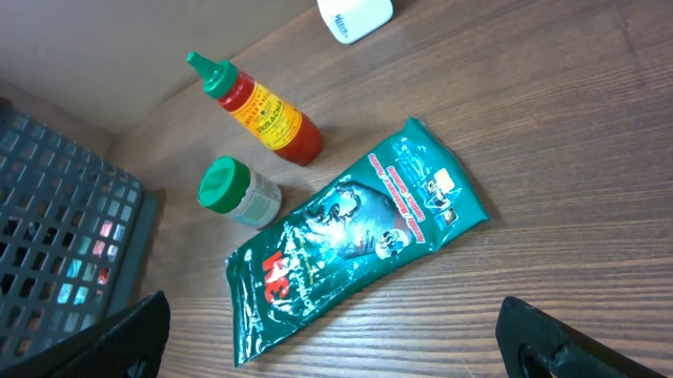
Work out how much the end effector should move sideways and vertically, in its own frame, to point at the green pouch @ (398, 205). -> Right 2.3 inches, down 3.0 inches
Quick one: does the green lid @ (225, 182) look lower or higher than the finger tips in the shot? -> Higher
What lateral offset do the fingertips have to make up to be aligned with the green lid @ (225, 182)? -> Left 4.8 inches
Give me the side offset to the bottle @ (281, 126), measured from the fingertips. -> Left 2.4 inches
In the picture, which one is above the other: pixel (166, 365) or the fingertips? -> The fingertips
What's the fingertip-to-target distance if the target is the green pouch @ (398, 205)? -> 9.3 inches
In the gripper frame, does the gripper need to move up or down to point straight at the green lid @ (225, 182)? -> Down
